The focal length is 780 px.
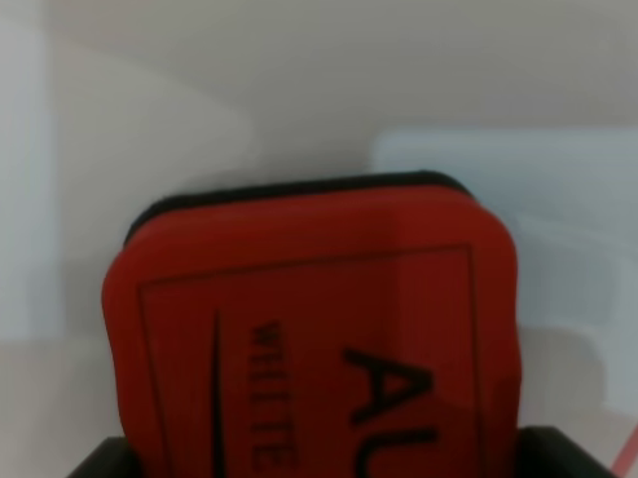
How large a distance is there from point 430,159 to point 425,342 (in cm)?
3.3

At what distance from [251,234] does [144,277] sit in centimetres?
1.4

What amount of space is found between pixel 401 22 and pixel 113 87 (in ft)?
0.138

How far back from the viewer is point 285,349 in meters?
0.099

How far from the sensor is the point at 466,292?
9.8 cm

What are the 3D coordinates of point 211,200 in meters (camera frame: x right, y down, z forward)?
(-0.016, -0.006, 0.116)

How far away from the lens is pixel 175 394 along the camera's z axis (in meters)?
0.100

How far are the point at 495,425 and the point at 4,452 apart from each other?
3.15 inches

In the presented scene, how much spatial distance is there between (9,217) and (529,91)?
79 millimetres

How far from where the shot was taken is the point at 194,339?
98 millimetres

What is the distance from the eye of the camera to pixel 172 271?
0.320ft

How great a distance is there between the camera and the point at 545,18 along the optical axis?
0.372ft

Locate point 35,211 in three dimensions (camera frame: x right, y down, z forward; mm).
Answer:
(-42, -4, 118)

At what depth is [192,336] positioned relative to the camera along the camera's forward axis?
0.098 meters

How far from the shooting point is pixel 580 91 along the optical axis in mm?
117

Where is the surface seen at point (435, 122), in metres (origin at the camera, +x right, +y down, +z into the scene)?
(0.017, -0.017, 0.118)

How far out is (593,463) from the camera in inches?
4.01
